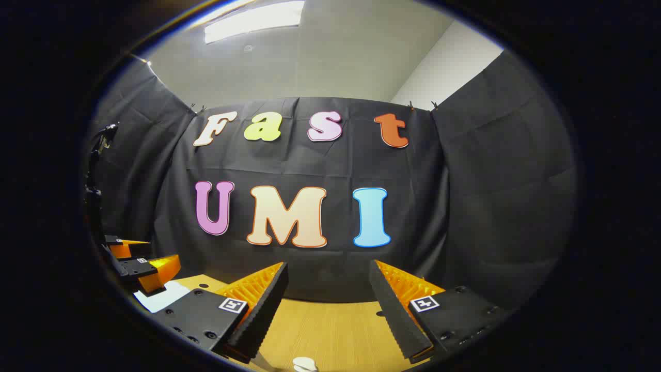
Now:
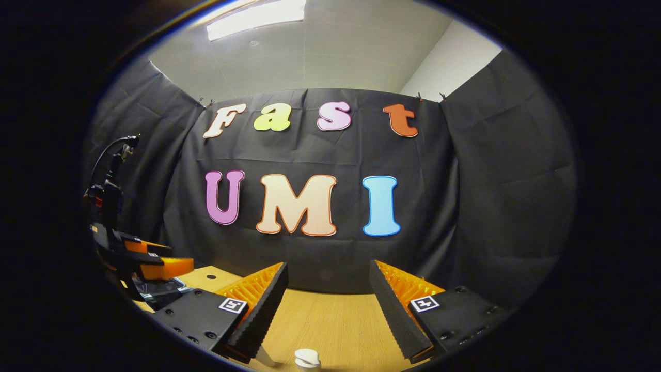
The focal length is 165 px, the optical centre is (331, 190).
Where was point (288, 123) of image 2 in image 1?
[278, 133]
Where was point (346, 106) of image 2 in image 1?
[337, 116]
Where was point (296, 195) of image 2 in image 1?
[286, 207]
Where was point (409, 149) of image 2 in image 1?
[399, 159]
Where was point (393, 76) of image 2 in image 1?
[385, 84]
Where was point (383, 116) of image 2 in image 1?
[374, 126]
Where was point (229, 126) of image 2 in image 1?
[219, 134]
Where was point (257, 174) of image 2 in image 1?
[247, 185]
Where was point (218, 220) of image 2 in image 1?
[208, 231]
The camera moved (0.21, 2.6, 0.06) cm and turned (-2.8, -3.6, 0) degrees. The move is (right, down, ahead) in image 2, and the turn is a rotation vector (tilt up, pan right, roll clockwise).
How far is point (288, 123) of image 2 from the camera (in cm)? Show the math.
Match in image 1: (278, 133)
Lens distortion: too large to triangulate
Estimated depth ≈ 86.4 cm
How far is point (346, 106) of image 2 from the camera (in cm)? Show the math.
Match in image 1: (337, 116)
Lens distortion: too large to triangulate
Estimated depth ≈ 89.7 cm
